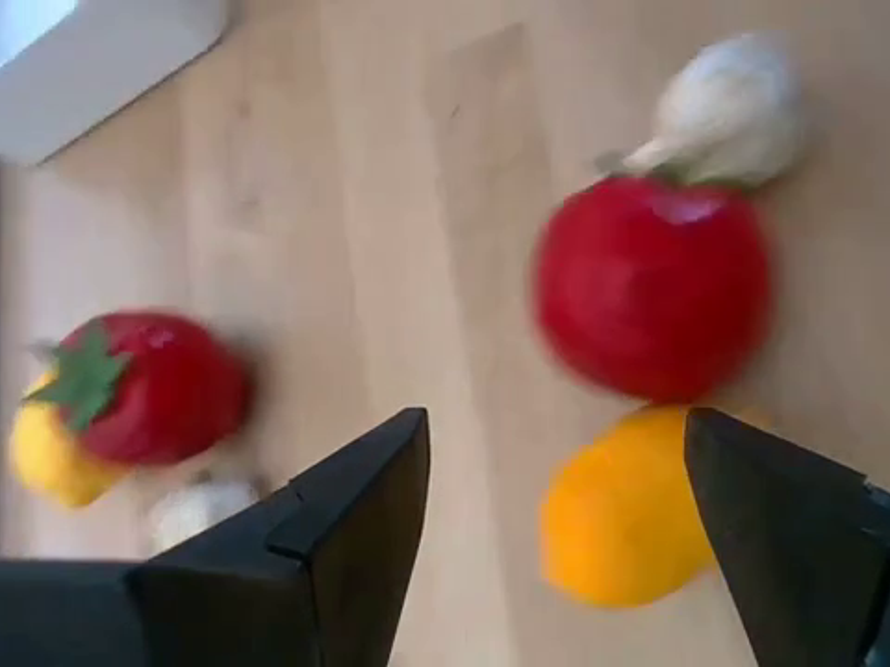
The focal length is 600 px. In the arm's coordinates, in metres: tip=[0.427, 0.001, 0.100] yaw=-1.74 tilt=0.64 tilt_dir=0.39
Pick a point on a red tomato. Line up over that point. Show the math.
Red tomato: pixel (649, 269)
Spot straight below the gripper: (628, 447)
Gap right in the image ~ 0.012 m
Gap up in the image ~ 0.043 m
Image right, in the arm's axes = (cos(yaw), sin(yaw)) = (cos(-1.74), sin(-1.74)) = (-0.168, -0.986)
Image up, in the arm's axes = (-sin(yaw), cos(yaw)) = (0.986, -0.168)
Move = gap right * image right + gap up * image up = 0.012 * (-0.168, -0.986) + 0.043 * (0.986, -0.168) = (0.040, -0.019) m
New position = tip + move = (0.427, 0.001) + (0.040, -0.019) = (0.467, -0.018) m
Length of the move = sqrt(0.040**2 + (-0.019)**2) = 0.044 m
Lined up to begin with (within 0.02 m)? 0.044 >= 0.02, so no
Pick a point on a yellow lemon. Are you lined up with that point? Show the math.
Yellow lemon: pixel (62, 471)
Spot straight below the gripper: (628, 447)
Gap right in the image ~ -0.245 m
Gap up in the image ~ -0.010 m
Image right, in the arm's axes = (cos(yaw), sin(yaw)) = (cos(-1.74), sin(-1.74)) = (-0.168, -0.986)
Image up, in the arm's axes = (-sin(yaw), cos(yaw)) = (0.986, -0.168)
Move = gap right * image right + gap up * image up = -0.245 * (-0.168, -0.986) + (-0.010) * (0.986, -0.168) = (0.031, 0.243) m
New position = tip + move = (0.427, 0.001) + (0.031, 0.243) = (0.458, 0.244) m
Length of the move = sqrt(0.031**2 + 0.243**2) = 0.245 m
Lined up (within 0.02 m)? 0.245 >= 0.02, so no
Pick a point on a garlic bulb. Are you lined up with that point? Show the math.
Garlic bulb: pixel (729, 128)
Spot straight below the gripper: (628, 447)
Gap right in the image ~ 0.033 m
Gap up in the image ~ 0.088 m
Image right, in the arm's axes = (cos(yaw), sin(yaw)) = (cos(-1.74), sin(-1.74)) = (-0.168, -0.986)
Image up, in the arm's axes = (-sin(yaw), cos(yaw)) = (0.986, -0.168)
Move = gap right * image right + gap up * image up = 0.033 * (-0.168, -0.986) + 0.088 * (0.986, -0.168) = (0.081, -0.047) m
New position = tip + move = (0.427, 0.001) + (0.081, -0.047) = (0.508, -0.046) m
Length of the move = sqrt(0.081**2 + (-0.047)**2) = 0.094 m
Lined up (within 0.02 m)? 0.094 >= 0.02, so no
